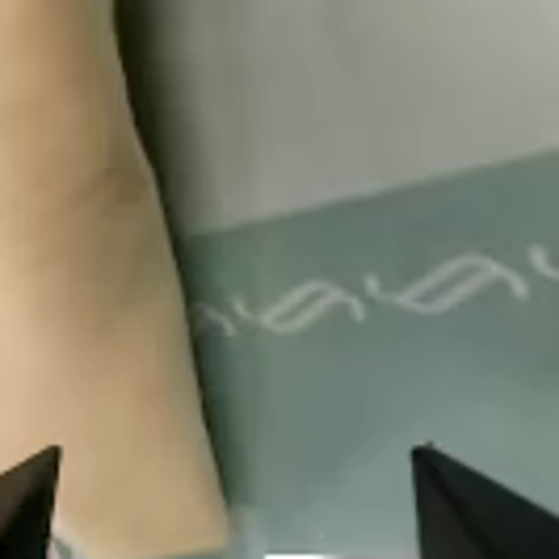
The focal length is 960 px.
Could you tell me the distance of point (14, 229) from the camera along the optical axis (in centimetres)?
19.3

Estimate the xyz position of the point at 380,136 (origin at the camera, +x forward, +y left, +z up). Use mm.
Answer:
(183, -19, 27)

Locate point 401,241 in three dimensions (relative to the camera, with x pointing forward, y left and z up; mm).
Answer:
(188, -24, 7)

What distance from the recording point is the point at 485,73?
0.547 feet

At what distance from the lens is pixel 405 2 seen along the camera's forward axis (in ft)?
0.56

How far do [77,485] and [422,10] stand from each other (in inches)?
5.25

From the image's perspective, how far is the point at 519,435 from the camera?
0.19 metres

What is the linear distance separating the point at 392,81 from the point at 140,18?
61 mm

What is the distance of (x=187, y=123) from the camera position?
0.21m

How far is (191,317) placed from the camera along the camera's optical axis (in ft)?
0.75

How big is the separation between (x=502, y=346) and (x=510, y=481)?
29 mm

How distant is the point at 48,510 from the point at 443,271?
8.8cm

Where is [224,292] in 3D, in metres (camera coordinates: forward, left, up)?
(0.219, 0.012, -0.003)

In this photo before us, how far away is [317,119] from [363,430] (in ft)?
0.22

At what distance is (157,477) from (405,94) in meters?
0.11

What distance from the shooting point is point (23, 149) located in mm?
185

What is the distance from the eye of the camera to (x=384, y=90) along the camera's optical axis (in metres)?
0.18

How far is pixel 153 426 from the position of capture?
220 millimetres
